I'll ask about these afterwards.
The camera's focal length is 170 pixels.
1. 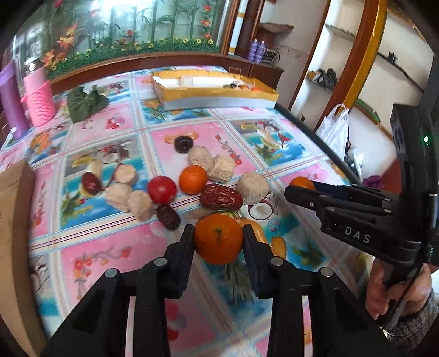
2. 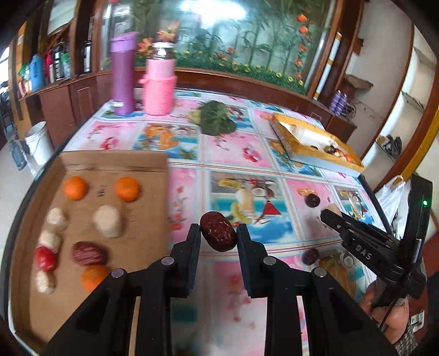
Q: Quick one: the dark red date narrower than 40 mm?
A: yes
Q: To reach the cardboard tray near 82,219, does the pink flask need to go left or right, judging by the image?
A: left
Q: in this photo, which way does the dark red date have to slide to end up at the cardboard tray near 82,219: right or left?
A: left
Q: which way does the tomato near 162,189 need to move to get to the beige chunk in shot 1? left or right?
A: right
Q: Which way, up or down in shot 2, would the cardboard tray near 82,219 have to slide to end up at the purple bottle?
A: up
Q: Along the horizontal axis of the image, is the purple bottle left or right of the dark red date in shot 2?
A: left
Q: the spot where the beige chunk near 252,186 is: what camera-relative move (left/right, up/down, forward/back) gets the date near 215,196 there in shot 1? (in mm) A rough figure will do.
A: right by 38, up by 10, forward by 7
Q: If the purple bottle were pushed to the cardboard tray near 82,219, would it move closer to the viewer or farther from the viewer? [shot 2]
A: closer
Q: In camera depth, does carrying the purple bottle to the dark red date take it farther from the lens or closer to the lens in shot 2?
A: closer
